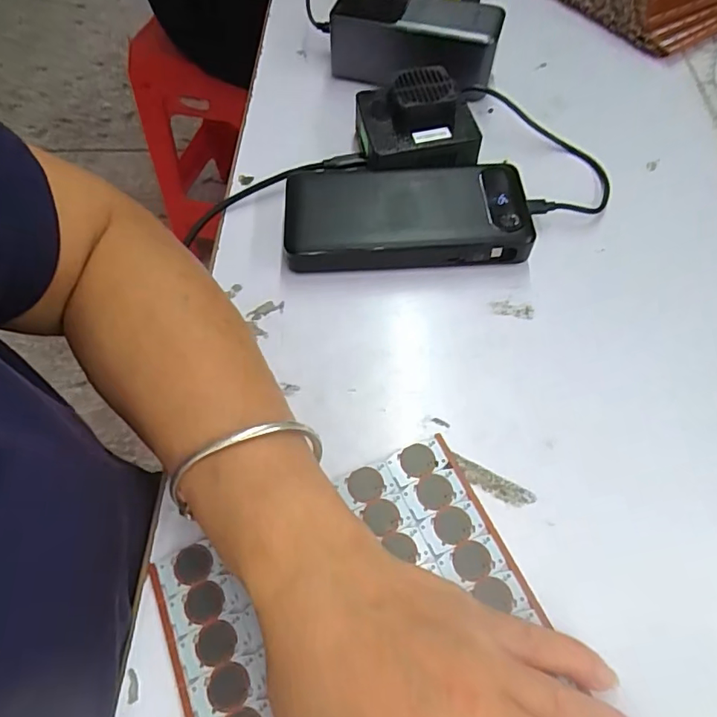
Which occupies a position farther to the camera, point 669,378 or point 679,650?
point 669,378

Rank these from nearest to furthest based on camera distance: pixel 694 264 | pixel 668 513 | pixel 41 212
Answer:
pixel 41 212 → pixel 668 513 → pixel 694 264

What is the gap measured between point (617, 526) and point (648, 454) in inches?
1.89

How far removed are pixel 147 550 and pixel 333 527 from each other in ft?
0.34

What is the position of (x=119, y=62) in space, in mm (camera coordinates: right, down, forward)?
(-778, -962, 1711)

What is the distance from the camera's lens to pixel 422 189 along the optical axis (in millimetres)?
355

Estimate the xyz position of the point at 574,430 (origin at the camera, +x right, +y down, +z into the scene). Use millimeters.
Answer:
(119, 40, 291)

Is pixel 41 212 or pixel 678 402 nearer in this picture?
pixel 41 212

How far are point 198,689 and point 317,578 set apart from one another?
0.267ft

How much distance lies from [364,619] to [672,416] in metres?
0.21

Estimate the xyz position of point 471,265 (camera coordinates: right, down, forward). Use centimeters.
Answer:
(7.4, -6.1, 34.5)

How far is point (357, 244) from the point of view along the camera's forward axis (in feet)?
1.08

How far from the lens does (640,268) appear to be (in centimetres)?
35.7

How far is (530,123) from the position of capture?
408mm

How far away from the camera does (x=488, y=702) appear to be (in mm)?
193

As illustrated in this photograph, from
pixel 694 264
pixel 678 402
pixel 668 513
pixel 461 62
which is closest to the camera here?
pixel 668 513

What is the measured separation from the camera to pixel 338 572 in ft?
0.68

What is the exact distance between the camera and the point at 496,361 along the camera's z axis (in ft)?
1.03

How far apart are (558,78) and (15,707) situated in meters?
0.54

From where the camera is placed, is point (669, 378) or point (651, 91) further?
point (651, 91)

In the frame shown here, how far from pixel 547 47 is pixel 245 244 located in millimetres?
341

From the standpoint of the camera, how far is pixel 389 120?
37.0cm

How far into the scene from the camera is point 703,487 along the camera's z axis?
0.902ft
